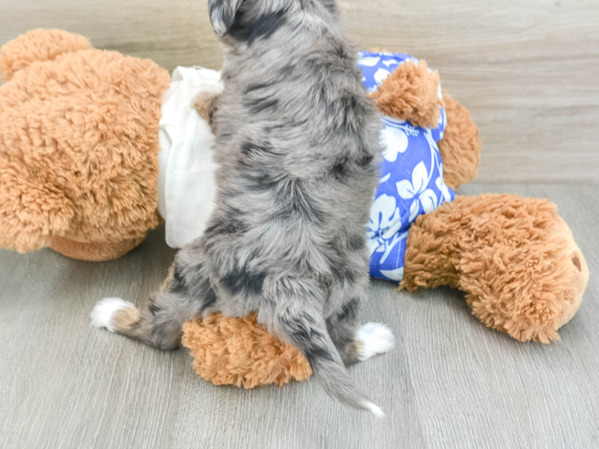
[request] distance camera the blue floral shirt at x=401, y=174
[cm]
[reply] approximately 53.8 centimetres
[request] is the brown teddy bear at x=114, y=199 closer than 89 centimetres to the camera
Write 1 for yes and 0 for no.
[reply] 1
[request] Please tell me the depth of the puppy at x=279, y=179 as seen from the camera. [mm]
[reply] approximately 457 millimetres
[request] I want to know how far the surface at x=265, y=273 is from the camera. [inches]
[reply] approximately 17.7 inches
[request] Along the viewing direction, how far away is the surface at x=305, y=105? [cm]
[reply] approximately 46.1 centimetres
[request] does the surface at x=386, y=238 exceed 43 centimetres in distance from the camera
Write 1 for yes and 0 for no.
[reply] 1
